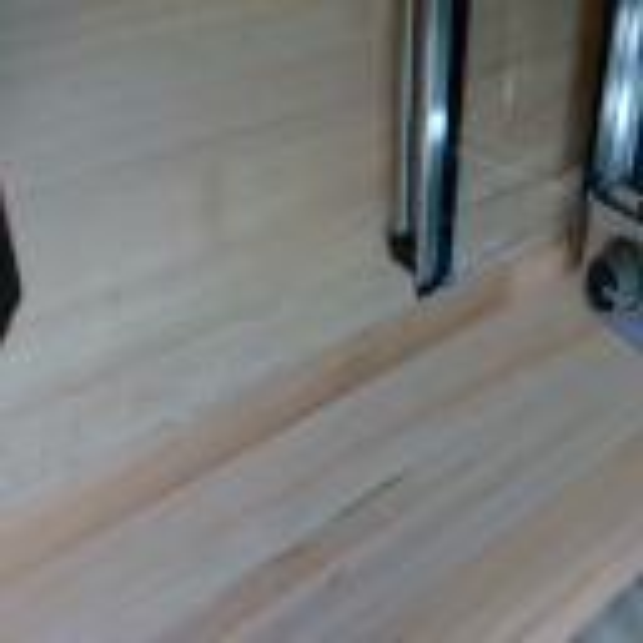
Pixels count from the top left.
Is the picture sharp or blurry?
The picture is blurry and lacks fine detail.
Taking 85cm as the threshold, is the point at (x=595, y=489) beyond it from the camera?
no
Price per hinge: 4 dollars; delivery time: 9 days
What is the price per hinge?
Each hinge costs 4 dollars.
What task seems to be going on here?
No clear task can be made out, as the view mostly shows a bare wooden surface and part of some equipment.
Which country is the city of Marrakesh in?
Morocco
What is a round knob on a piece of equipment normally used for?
It is normally turned by hand to adjust a setting or control something.
